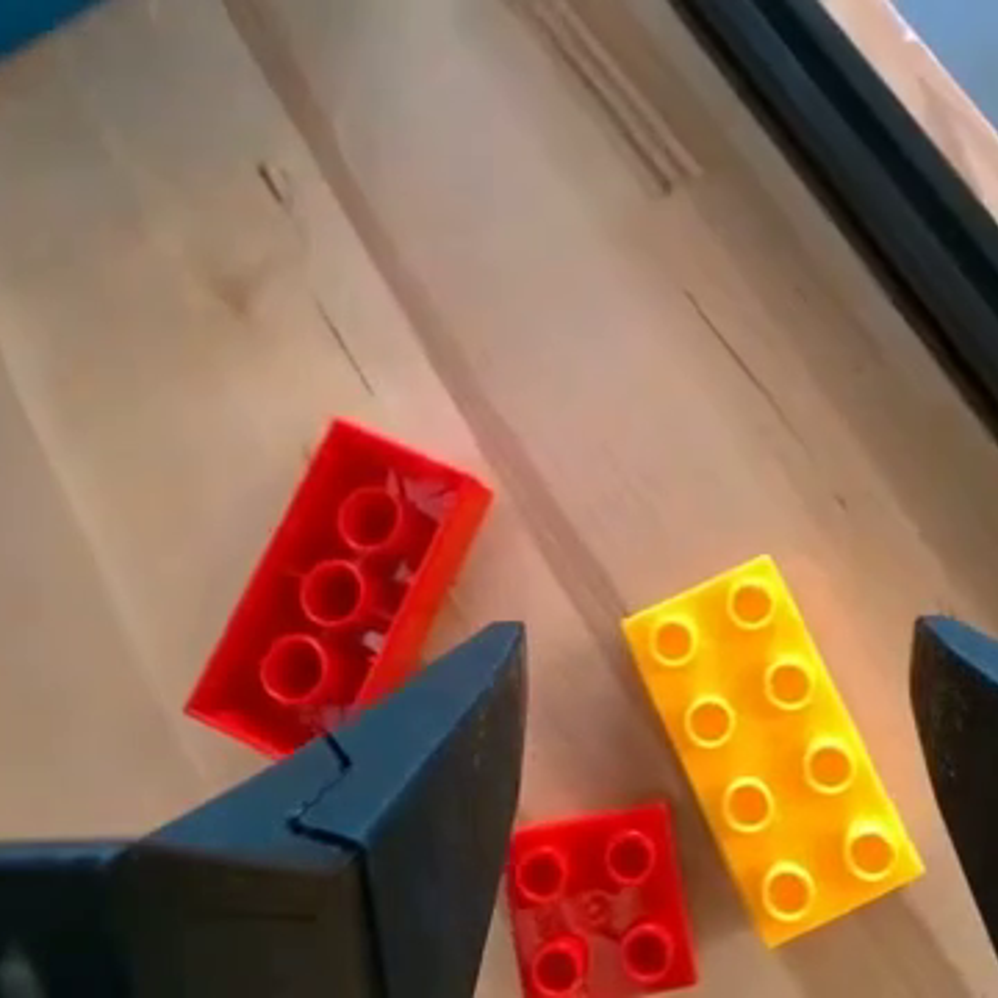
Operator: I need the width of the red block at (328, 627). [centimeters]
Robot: 3.5
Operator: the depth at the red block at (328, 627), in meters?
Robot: 0.174
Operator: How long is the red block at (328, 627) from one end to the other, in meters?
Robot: 0.063
